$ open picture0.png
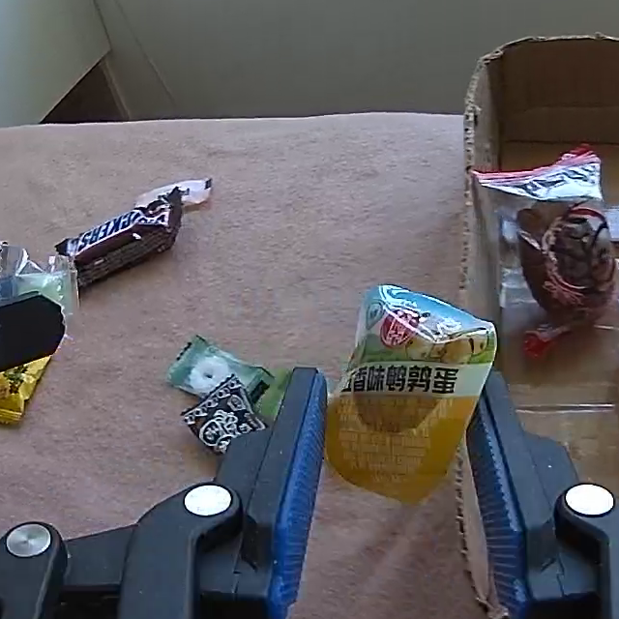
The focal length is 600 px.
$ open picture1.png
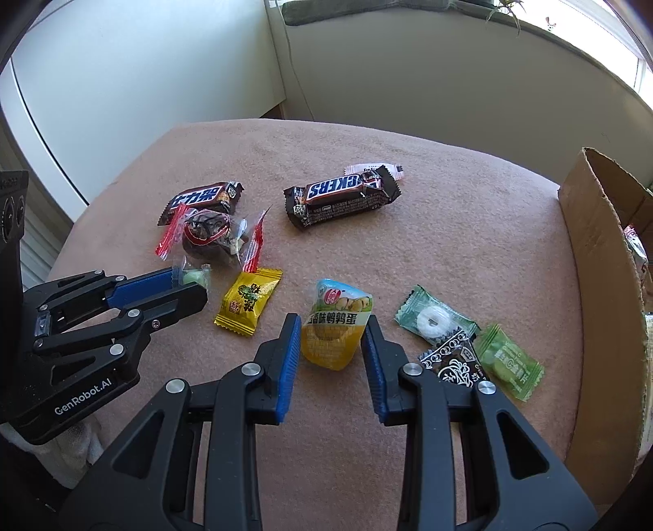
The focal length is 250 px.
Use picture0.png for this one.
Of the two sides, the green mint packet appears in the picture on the left.
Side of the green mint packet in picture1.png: right.
